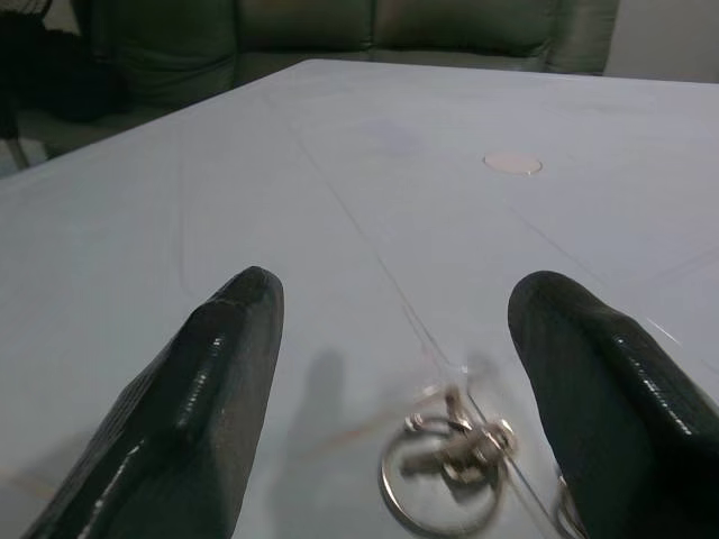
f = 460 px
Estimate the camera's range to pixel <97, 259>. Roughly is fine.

Approx. 27cm

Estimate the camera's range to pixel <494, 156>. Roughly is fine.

Approx. 40cm

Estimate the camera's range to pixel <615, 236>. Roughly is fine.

Approx. 29cm

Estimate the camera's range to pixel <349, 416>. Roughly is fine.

Approx. 18cm

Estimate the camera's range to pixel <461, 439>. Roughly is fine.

Approx. 17cm

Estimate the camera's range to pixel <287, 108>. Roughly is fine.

Approx. 54cm

